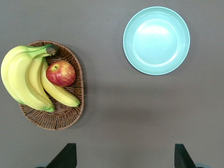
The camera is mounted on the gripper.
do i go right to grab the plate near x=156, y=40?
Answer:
yes
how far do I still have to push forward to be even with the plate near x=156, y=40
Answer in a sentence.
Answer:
In the gripper's forward direction, the gap from the tips to the plate near x=156, y=40 measures 35.7 cm.
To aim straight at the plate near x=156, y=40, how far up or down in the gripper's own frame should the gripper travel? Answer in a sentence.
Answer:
In the eye-in-hand camera, the up/down gap between the gripper's aim and the plate near x=156, y=40 is 16.6 cm up.
